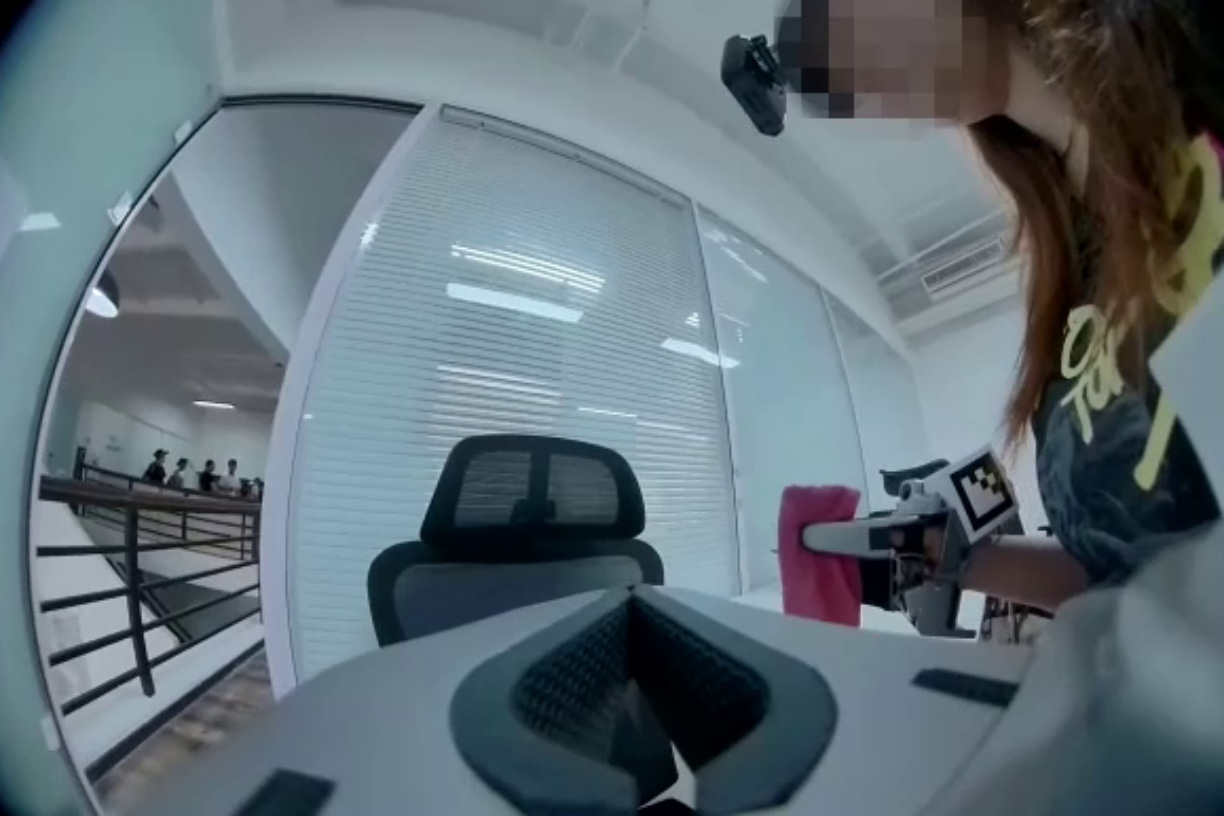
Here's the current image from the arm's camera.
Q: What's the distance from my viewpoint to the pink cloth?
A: About 0.232 m.
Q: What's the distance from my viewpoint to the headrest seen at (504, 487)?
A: About 0.479 m.
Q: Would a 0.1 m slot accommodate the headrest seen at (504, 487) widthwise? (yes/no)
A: No.
